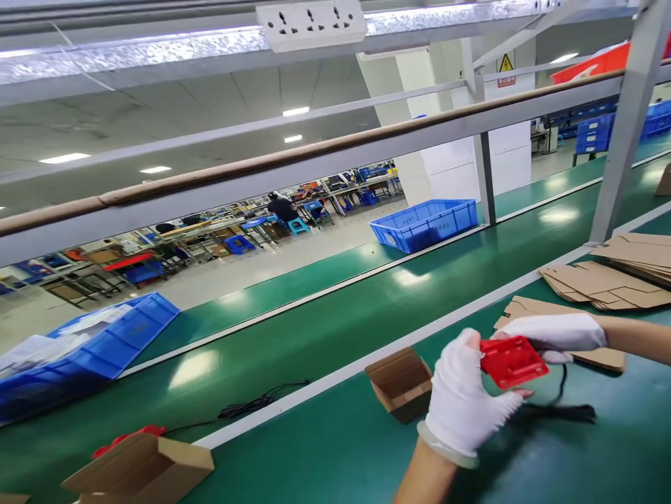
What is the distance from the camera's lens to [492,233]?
3.269ft

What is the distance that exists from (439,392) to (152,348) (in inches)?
48.14

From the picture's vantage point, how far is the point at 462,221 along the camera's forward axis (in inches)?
38.66

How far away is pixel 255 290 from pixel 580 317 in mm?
1366

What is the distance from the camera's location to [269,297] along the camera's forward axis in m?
1.181

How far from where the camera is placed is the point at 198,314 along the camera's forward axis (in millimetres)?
1283

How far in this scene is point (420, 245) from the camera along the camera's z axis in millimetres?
975

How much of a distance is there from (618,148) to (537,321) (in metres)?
0.634

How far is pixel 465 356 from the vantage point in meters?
0.231

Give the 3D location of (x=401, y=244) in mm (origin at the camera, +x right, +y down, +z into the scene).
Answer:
(308, -50, 976)

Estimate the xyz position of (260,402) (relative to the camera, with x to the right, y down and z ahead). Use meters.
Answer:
(-0.166, 0.462, 0.555)

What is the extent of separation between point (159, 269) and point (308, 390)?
9.623 m

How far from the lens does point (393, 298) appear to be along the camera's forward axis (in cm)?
73.2

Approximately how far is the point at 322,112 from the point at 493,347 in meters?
0.828

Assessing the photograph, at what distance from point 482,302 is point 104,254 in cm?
1040.9

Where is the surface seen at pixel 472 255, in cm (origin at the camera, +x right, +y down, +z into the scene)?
(70.5, 2.5, 101.2)

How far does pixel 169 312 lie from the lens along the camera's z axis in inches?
54.14

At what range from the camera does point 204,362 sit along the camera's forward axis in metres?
0.842
